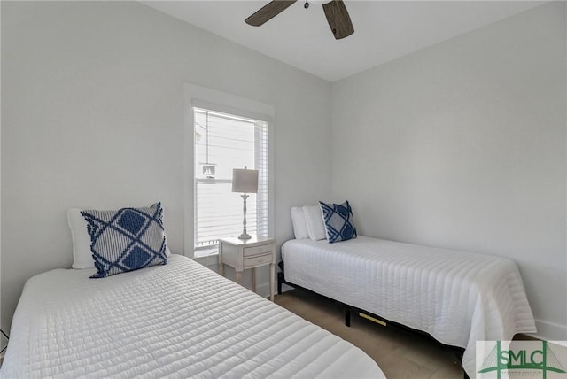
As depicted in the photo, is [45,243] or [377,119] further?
[377,119]

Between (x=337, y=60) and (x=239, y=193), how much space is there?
1.90 meters

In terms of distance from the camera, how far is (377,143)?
330cm

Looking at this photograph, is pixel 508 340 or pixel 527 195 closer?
pixel 508 340

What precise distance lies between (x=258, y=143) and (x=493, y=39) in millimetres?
2378

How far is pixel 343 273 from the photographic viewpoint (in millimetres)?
2436

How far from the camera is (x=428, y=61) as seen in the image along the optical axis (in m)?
2.86

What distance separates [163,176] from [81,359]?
5.34ft

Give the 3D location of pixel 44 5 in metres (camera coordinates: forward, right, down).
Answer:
(1.81, -1.58, -1.22)

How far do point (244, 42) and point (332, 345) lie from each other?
9.15 feet

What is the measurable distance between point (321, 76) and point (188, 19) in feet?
5.86

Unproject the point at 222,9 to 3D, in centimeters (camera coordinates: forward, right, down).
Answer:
(224, -50, -148)

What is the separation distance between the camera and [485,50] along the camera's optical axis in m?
2.48

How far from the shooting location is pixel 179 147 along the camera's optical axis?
93.5 inches

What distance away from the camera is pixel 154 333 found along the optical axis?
1.01m

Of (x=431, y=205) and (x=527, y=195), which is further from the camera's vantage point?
(x=431, y=205)

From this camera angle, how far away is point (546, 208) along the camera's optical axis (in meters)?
2.20

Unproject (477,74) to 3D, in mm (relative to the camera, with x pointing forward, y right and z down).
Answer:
(2537, 1800, -1067)

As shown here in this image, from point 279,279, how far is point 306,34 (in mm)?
2560

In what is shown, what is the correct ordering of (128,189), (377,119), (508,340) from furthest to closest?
(377,119) → (128,189) → (508,340)

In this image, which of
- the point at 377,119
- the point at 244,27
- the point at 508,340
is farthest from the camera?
the point at 377,119

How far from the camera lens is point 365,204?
342 centimetres

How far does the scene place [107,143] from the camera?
6.66 feet
